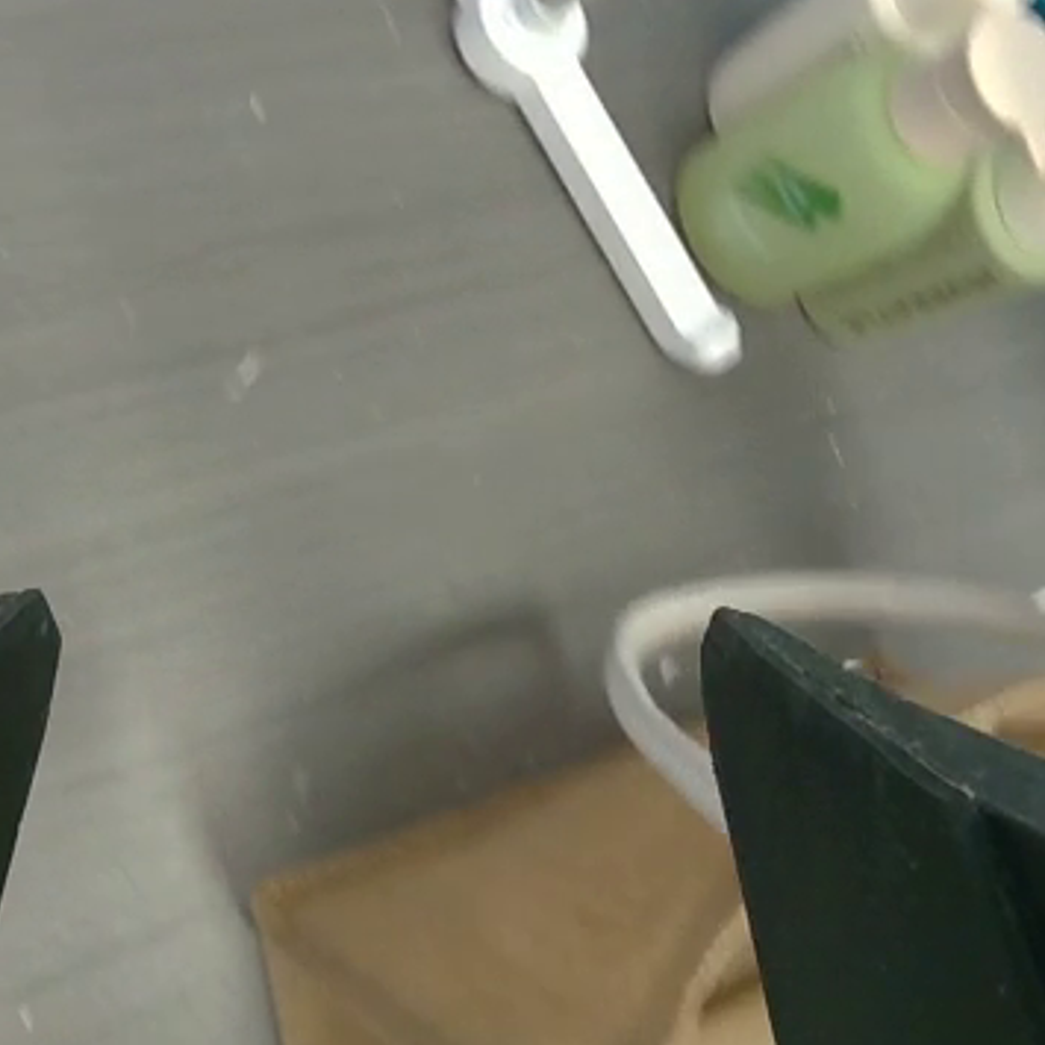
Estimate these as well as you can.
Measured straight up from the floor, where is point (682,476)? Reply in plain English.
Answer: It's 0.0 centimeters up.
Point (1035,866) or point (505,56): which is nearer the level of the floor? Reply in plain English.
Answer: Point (505,56) is lower.
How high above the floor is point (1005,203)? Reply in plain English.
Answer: It's 12.9 centimeters up.
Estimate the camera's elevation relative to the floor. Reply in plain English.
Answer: The camera is at 47.9 centimeters.
